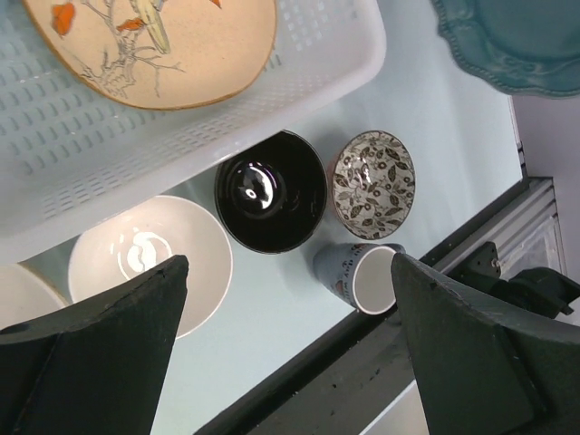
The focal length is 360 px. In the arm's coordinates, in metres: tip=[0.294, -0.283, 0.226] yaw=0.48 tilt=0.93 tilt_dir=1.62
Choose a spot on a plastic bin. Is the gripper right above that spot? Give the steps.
Plastic bin: at (83, 156)
Where the gripper would land: (188, 229)
Offset right in the image ≈ -0.078 m
Offset up in the image ≈ 0.062 m
Image right, in the arm's axes = (cos(yaw), sin(yaw)) = (cos(0.48), sin(0.48)) = (0.887, 0.462)
Image up, in the arm's axes = (-sin(yaw), cos(yaw)) = (-0.462, 0.887)
Move = offset right × image right + offset up × image up = -0.078 × (0.887, 0.462) + 0.062 × (-0.462, 0.887) = (-0.098, 0.019) m
Target = tip + move = (0.294, -0.283) + (-0.098, 0.019) = (0.196, -0.264) m
Length of the move = √((-0.098)² + 0.019²) = 0.100 m
Lined up (within 0.02 m)? 0.100 ≥ 0.02, so no
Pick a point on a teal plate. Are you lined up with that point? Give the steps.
Teal plate: at (518, 44)
Where the gripper would land: (188, 229)
Offset right in the image ≈ 0.243 m
Offset up in the image ≈ 0.154 m
Image right, in the arm's axes = (cos(yaw), sin(yaw)) = (cos(0.48), sin(0.48)) = (0.887, 0.462)
Image up, in the arm's axes = (-sin(yaw), cos(yaw)) = (-0.462, 0.887)
Move = offset right × image right + offset up × image up = 0.243 × (0.887, 0.462) + 0.154 × (-0.462, 0.887) = (0.144, 0.249) m
Target = tip + move = (0.294, -0.283) + (0.144, 0.249) = (0.438, -0.034) m
Length of the move = √(0.144² + 0.249²) = 0.288 m
Lined up (within 0.02 m)? 0.288 ≥ 0.02, so no
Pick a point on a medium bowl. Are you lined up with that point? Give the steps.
Medium bowl: at (372, 174)
Where the gripper would land: (188, 229)
Offset right in the image ≈ 0.223 m
Offset up in the image ≈ 0.054 m
Image right, in the arm's axes = (cos(yaw), sin(yaw)) = (cos(0.48), sin(0.48)) = (0.887, 0.462)
Image up, in the arm's axes = (-sin(yaw), cos(yaw)) = (-0.462, 0.887)
Move = offset right × image right + offset up × image up = 0.223 × (0.887, 0.462) + 0.054 × (-0.462, 0.887) = (0.173, 0.151) m
Target = tip + move = (0.294, -0.283) + (0.173, 0.151) = (0.467, -0.132) m
Length of the move = √(0.173² + 0.151²) = 0.230 m
Lined up (within 0.02 m)? 0.230 ≥ 0.02, so no
